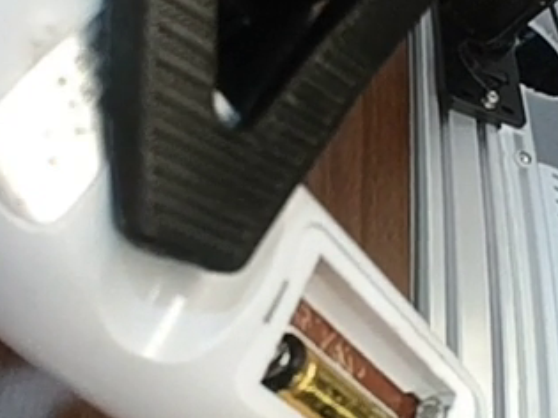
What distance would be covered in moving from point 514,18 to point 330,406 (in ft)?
1.25

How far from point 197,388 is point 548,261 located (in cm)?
32.3

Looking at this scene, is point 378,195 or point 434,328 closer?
point 434,328

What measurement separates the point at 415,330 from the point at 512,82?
0.36 metres

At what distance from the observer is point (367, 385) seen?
9.1 cm

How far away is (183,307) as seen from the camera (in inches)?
2.63

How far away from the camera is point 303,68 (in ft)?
0.24

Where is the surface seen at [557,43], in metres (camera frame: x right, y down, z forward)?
(0.242, -0.143, 0.468)

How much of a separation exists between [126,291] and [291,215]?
1.00 inches

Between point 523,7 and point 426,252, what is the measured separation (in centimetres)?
19.8

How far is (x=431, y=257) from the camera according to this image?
31.5 centimetres

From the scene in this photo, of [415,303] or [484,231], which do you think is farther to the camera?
[484,231]

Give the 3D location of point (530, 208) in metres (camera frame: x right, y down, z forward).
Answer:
(0.160, 0.001, 0.359)

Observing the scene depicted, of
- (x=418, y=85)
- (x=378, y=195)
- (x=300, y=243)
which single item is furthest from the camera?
(x=418, y=85)

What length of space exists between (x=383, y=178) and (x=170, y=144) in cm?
28.1

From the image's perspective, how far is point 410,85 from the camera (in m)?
0.38

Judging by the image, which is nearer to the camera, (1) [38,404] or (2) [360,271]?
(2) [360,271]

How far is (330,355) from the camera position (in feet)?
0.28

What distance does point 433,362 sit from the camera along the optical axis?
9.6 centimetres

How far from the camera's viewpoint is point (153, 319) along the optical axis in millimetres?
65

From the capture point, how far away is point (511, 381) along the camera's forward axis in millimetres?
290

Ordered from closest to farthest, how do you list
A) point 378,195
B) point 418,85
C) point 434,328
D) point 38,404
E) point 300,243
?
1. point 300,243
2. point 38,404
3. point 434,328
4. point 378,195
5. point 418,85

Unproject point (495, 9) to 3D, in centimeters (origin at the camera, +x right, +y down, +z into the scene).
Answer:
(15.2, -14.0, 38.7)
